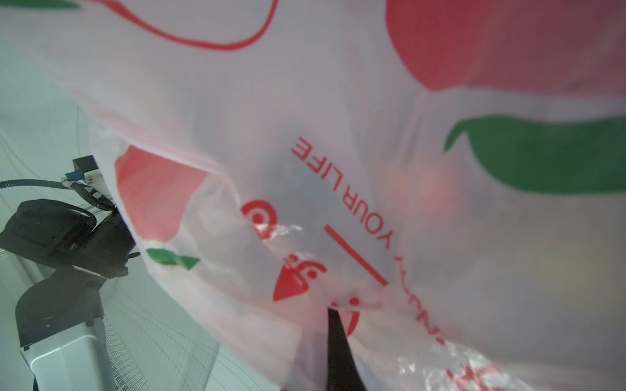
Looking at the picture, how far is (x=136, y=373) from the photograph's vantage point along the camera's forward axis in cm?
52.8

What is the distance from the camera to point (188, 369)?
0.543 meters

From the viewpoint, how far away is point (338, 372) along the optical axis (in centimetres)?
6.0
